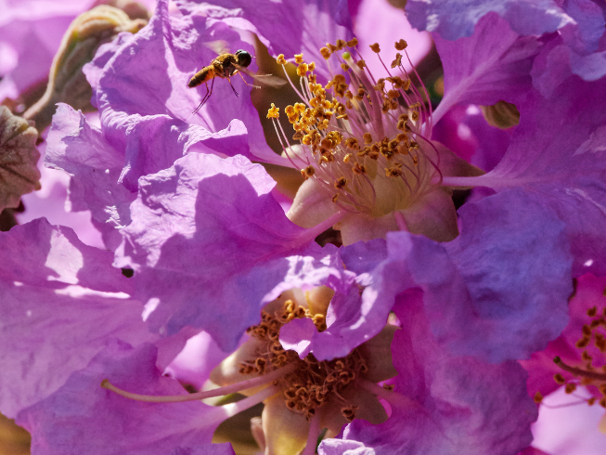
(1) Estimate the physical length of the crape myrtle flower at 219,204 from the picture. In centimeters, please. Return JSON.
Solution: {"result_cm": 5.8}
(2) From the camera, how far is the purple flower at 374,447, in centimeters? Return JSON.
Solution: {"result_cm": 16.2}
